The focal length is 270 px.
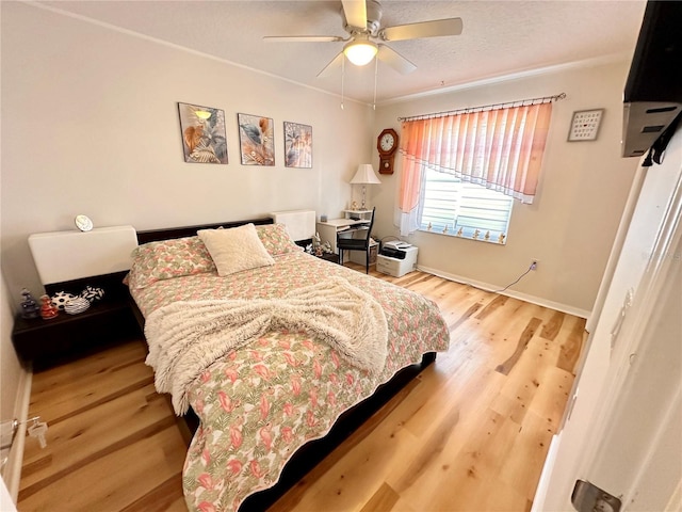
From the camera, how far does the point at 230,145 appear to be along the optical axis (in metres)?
2.84

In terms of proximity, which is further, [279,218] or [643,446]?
[279,218]

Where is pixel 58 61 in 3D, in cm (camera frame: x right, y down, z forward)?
(-201, -138, 191)

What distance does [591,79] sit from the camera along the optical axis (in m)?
2.44

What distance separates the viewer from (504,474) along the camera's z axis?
1.33 meters

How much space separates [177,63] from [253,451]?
3018 mm

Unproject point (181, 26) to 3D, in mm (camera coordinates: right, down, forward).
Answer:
(-1207, -1739, 2033)

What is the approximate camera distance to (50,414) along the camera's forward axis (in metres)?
1.60

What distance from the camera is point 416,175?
378cm

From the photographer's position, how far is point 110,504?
3.88 feet

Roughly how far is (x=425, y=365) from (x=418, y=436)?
615mm

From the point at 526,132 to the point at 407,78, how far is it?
1.40 meters

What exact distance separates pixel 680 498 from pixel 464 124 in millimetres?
3654

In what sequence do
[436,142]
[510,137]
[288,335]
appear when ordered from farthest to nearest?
[436,142] → [510,137] → [288,335]

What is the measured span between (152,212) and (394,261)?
9.40 feet

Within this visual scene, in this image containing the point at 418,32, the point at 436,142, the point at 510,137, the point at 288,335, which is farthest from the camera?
the point at 436,142

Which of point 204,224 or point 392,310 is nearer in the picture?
point 392,310

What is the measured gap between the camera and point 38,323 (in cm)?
186

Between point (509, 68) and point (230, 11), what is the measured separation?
258cm

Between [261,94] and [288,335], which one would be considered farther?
[261,94]

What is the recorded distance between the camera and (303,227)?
137 inches

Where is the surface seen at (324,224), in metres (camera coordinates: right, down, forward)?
(-0.23, -0.44, 3.73)

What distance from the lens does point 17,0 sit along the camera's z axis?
68.4 inches
